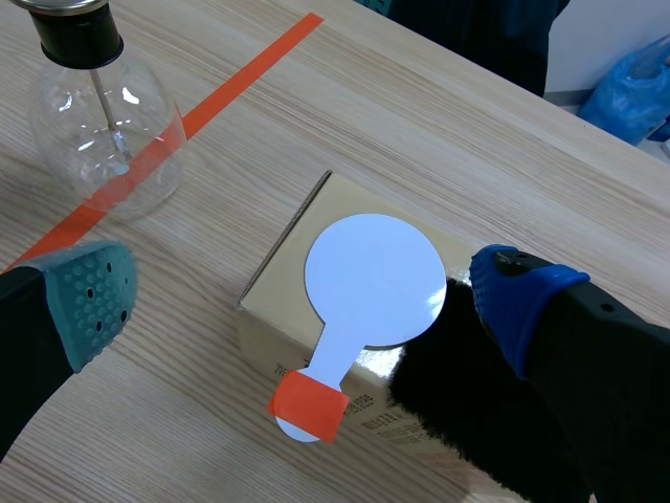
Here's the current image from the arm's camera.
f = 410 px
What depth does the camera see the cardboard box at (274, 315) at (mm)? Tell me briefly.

Along the camera's viewing axis, the cardboard box at (274, 315) is 190 millimetres out.

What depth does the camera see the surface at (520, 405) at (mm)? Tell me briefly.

Along the camera's viewing axis, the surface at (520, 405) is 181 millimetres out.

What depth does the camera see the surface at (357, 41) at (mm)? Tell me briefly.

Along the camera's viewing axis, the surface at (357, 41) is 470 millimetres out.

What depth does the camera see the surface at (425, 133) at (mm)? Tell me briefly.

Along the camera's viewing axis, the surface at (425, 133) is 418 millimetres out.

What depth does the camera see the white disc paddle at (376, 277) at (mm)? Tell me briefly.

Along the camera's viewing axis, the white disc paddle at (376, 277) is 204 millimetres out.

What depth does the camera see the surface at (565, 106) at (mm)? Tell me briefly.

Along the camera's viewing axis, the surface at (565, 106) is 1740 millimetres out.

